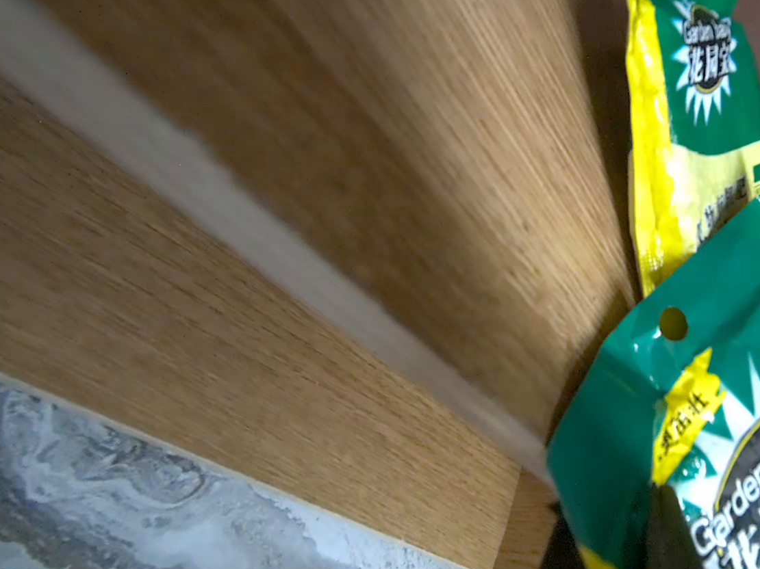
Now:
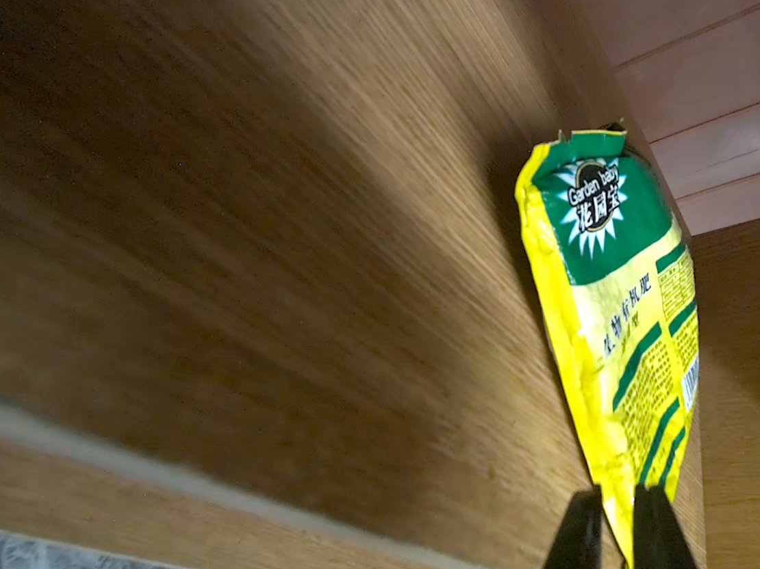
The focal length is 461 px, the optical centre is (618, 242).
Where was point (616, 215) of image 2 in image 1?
[724, 85]
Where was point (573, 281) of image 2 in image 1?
[674, 137]
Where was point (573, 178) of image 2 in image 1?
[688, 12]
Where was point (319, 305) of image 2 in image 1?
[391, 36]
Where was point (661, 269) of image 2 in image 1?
[758, 178]
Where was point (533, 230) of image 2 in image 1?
[638, 59]
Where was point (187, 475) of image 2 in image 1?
[196, 155]
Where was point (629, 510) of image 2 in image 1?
hidden
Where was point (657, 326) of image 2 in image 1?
hidden
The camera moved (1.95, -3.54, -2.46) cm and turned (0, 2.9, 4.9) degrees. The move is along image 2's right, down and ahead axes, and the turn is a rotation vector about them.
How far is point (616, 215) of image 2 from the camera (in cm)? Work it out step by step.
In image 1: (724, 85)
Lens distortion: small, but non-square pixels can throw off triangulation
Depth by eye ≈ 15.1 cm
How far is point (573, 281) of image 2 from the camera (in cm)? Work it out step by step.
In image 1: (674, 137)
Lens distortion: small
With the camera's turn undone = (674, 137) rotated by (0, -2.9, -4.9) degrees = (641, 134)
Disparity in y = 134 - 281 = -147 px
Pixels from centre = 134 - 242 = -108 px
Depth = (focal length * move down - pixels from centre * move ahead) / disparity = (461 * (-3.54) - (-108) * (-2.46)) / (-147) = (-1631.94 - 265.68) / (-147) = -1897.62 / (-147) = 12.9 cm
